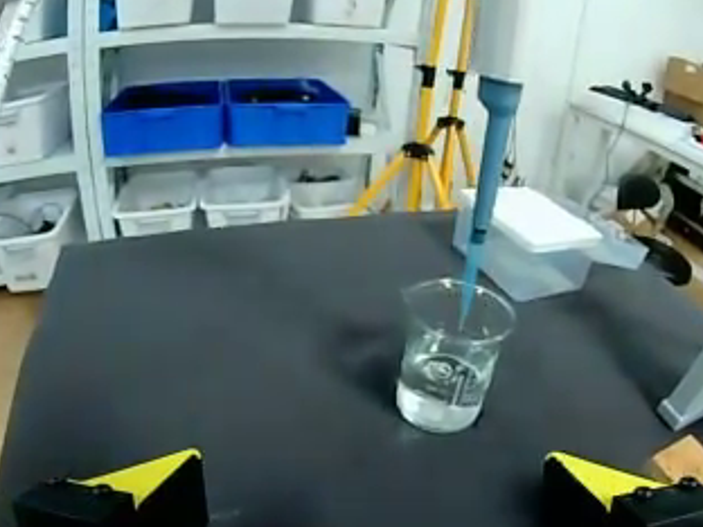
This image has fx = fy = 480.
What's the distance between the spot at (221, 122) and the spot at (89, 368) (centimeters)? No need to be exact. ~132 cm.
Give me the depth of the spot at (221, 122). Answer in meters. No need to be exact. ~1.49 m.
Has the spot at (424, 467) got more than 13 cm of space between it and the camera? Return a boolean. True
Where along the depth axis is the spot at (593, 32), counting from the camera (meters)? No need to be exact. ~2.33 m.
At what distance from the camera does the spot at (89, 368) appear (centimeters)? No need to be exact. ~31 cm.
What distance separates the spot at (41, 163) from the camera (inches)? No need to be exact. ~55 in.
